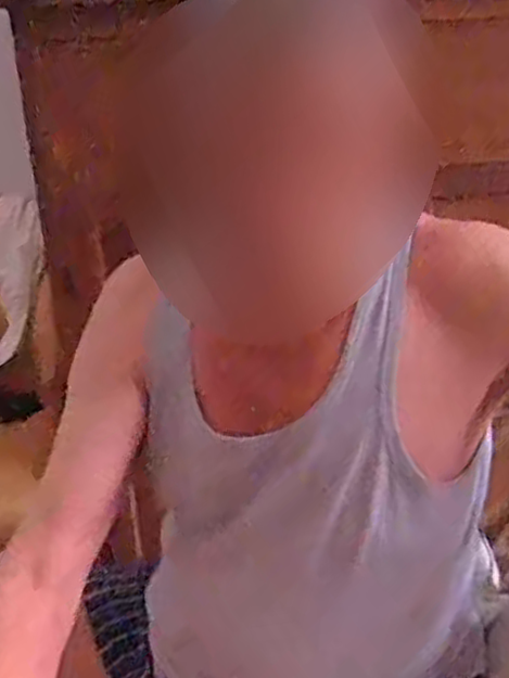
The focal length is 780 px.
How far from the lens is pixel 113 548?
2.656 feet

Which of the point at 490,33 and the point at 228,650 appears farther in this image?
the point at 490,33

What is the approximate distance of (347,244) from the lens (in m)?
0.606

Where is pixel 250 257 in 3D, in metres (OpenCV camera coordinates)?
(-0.003, -0.068, 0.647)

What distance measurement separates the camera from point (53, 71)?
960 millimetres

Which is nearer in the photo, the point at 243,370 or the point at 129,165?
the point at 243,370

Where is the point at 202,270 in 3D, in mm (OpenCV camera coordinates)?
(-49, -65, 738)

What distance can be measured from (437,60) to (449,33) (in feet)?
0.210

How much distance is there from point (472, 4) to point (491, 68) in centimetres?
10.4

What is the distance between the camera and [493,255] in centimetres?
69.3

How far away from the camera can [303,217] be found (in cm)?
60.9

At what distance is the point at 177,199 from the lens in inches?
28.57

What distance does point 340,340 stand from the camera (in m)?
0.645

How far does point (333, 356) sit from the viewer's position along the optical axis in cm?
64.9

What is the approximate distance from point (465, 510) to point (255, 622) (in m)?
0.236

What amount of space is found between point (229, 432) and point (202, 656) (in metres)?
0.280

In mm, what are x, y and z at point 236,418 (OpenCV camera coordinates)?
(-16, 68, 675)

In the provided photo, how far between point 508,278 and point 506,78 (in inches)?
23.20

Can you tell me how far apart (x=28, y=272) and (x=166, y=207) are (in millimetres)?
741

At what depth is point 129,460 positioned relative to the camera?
0.775 m

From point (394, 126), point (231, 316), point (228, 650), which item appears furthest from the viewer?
point (228, 650)

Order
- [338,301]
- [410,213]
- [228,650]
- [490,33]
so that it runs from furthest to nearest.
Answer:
1. [490,33]
2. [228,650]
3. [338,301]
4. [410,213]
